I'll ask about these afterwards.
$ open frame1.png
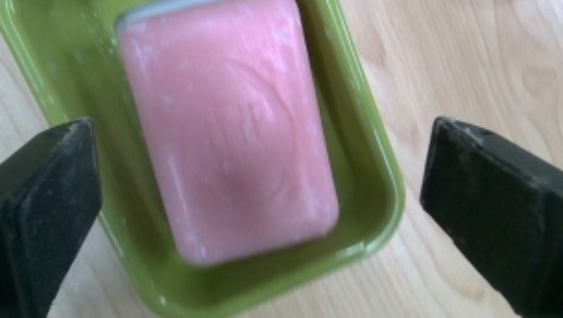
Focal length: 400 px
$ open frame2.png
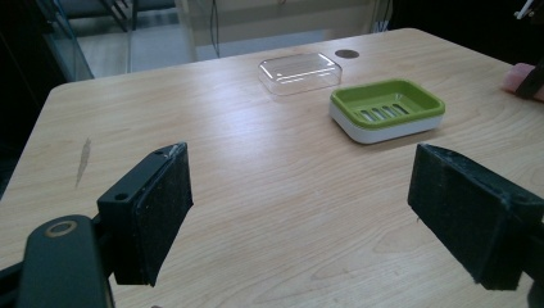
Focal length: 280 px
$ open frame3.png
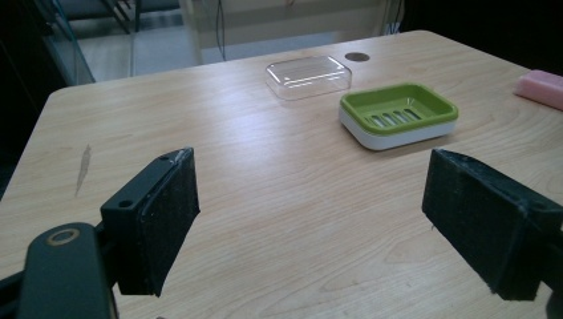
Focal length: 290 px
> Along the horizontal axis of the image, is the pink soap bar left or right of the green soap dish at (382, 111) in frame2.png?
right
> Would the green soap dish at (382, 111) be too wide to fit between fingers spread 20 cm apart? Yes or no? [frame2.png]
no
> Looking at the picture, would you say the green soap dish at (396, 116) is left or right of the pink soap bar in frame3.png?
left
